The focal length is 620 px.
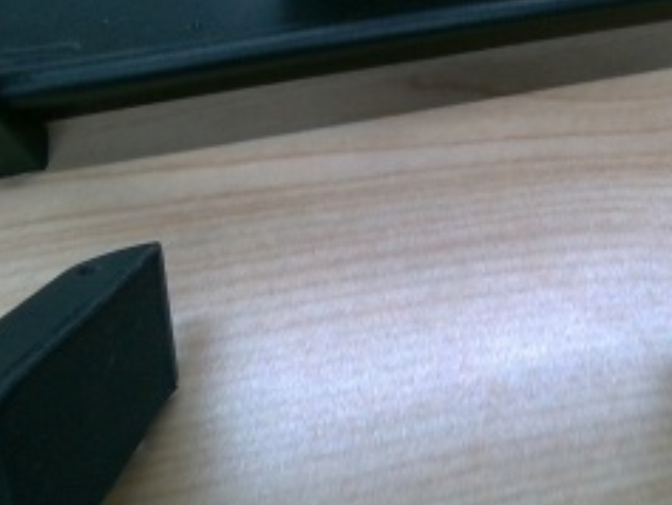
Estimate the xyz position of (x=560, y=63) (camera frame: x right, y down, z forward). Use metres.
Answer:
(0.048, -0.041, 0.127)

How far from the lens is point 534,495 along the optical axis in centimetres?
9.0

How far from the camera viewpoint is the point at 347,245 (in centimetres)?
11.0

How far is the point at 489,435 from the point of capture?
9.4 centimetres

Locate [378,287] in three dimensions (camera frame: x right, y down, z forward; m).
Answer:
(0.008, 0.006, 0.107)

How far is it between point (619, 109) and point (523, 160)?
0.083 ft

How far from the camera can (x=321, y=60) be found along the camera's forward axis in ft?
0.37

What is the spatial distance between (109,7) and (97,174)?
0.109 feet

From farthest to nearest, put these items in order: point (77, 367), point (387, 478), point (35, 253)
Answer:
1. point (35, 253)
2. point (387, 478)
3. point (77, 367)

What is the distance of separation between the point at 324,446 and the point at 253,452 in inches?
0.42

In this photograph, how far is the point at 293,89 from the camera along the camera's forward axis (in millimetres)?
127

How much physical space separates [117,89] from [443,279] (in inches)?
2.58

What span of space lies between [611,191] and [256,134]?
2.74 inches

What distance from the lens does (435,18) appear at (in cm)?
11.0

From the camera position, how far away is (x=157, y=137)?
12.4 cm

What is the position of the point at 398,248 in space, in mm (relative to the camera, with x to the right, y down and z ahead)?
(11, -1, 110)

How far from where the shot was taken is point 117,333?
7.5 cm

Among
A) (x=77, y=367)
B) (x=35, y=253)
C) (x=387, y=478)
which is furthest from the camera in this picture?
(x=35, y=253)

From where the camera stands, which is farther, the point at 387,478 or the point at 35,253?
the point at 35,253

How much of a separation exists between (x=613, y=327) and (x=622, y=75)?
5.8 cm

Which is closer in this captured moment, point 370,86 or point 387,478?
point 387,478

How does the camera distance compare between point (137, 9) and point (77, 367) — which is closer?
point (77, 367)

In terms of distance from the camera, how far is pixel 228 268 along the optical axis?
0.11 m
